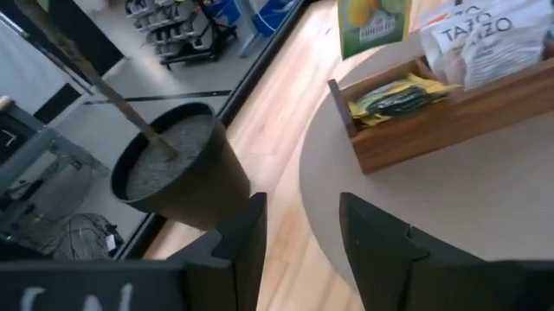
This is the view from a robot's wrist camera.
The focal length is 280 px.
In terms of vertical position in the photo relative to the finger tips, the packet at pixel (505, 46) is further up.
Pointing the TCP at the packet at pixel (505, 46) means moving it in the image up.
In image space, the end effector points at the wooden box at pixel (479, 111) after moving up.
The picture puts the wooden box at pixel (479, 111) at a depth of 22 cm.
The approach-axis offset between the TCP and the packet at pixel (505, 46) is 12 cm.
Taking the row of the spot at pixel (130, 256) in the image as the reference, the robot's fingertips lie above it.
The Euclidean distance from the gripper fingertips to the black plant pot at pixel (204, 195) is 16 cm.
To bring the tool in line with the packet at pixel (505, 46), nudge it right.
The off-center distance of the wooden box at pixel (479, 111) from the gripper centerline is 15 cm right.
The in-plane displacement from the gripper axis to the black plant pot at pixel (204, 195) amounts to 8 cm left and 6 cm down.
